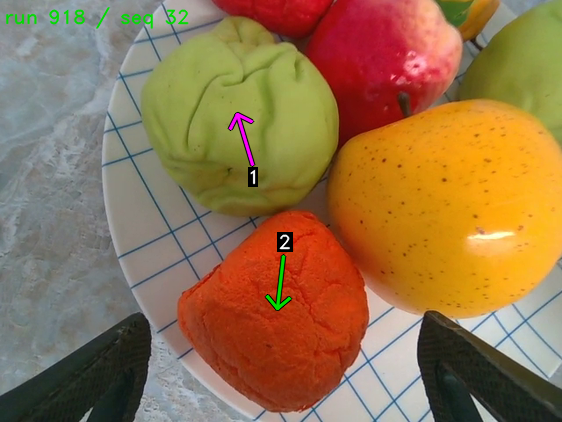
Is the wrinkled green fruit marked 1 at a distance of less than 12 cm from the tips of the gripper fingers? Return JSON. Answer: {"answer": true}
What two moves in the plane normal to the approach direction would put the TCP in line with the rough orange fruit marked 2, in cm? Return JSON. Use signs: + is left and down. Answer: {"left_cm": 0.2, "down_cm": -0.9}
